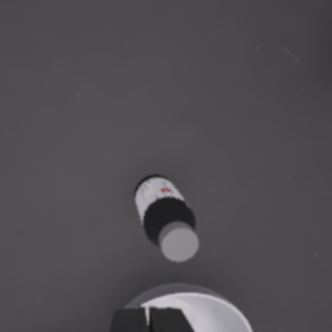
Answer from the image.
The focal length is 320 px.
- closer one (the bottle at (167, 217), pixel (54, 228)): bottle at (167, 217)
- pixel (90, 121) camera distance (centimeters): 34.8
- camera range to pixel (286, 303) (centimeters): 46.0
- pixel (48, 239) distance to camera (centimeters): 36.8
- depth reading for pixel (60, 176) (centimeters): 35.4
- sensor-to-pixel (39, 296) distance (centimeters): 38.3
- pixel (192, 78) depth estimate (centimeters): 36.1
